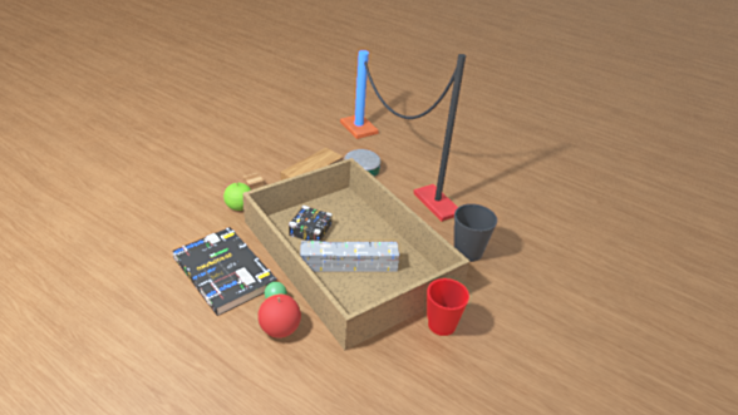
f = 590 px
Okay, how far behind the cup located at (473, 238) does the spot at pixel (560, 16) sit? (Unit: feet)
4 feet
Which is nearer to us in this shot, the spot at pixel (181, 123) or the spot at pixel (252, 215)?
The spot at pixel (252, 215)
Distance, the box located at (350, 256) to the spot at pixel (181, 123)? (Unit: feet)
2 feet
